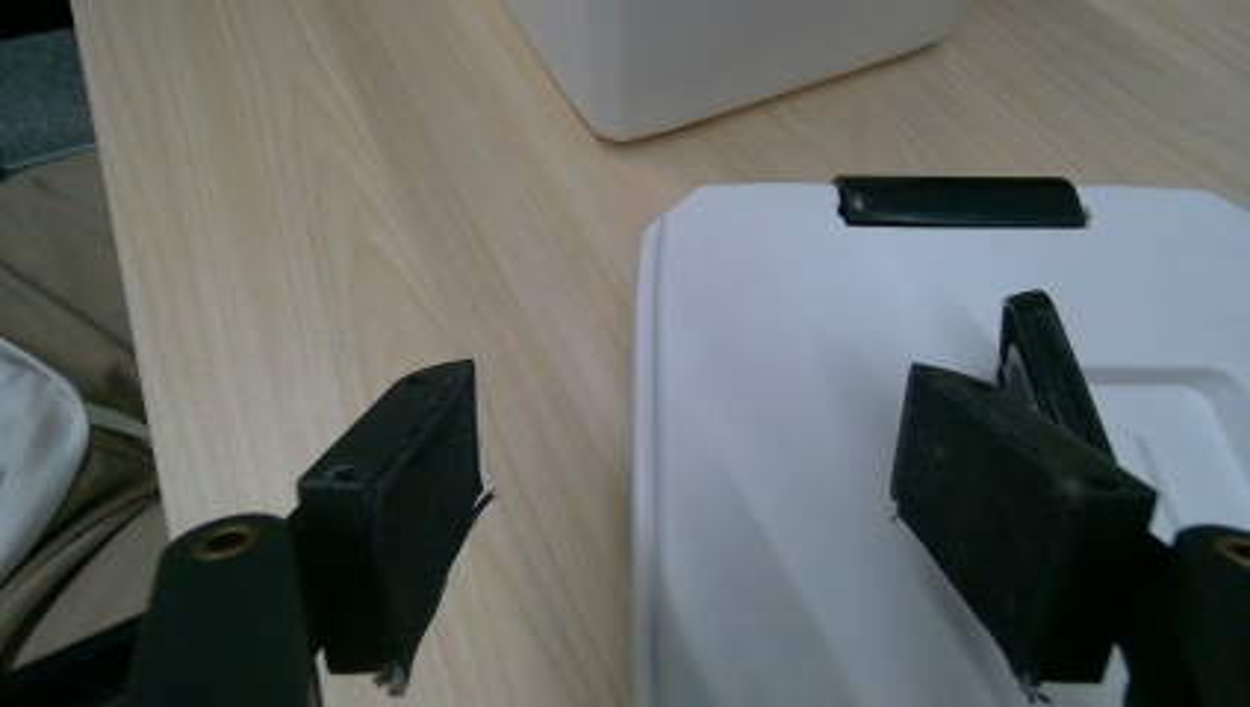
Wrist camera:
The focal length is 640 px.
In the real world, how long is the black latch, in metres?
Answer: 0.068
